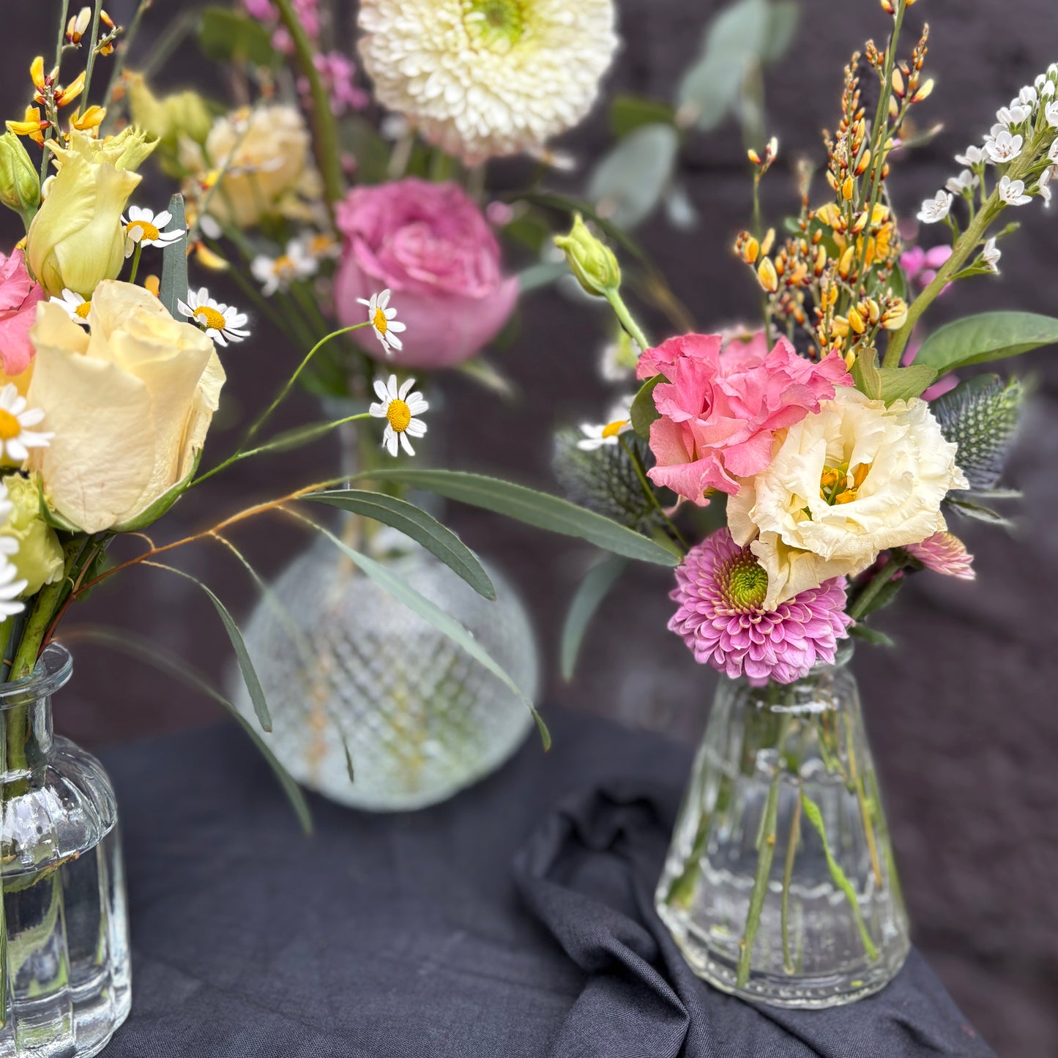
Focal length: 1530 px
- farther of the clear glass bud vase at (785, 851) and the pink lisianthus flower at (728, 406): clear glass bud vase
- straight-line distance the green foliage leaf at (532, 510) to the clear glass bud vase at (785, 851) (centimetres): 16
- additional distance the spot at (608, 457) beyond the spot at (789, 506) (centimetres): 7
- lens-to-green stem at (763, 859) distance (centimetres): 52
